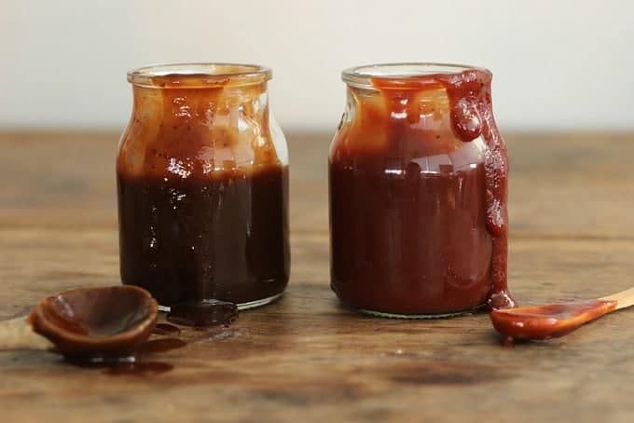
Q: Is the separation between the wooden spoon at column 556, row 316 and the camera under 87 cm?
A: yes
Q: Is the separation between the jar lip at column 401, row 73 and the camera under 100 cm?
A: yes
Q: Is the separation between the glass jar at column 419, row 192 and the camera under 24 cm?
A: no
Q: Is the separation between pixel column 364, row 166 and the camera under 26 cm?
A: no
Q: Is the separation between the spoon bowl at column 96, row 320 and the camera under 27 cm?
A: no
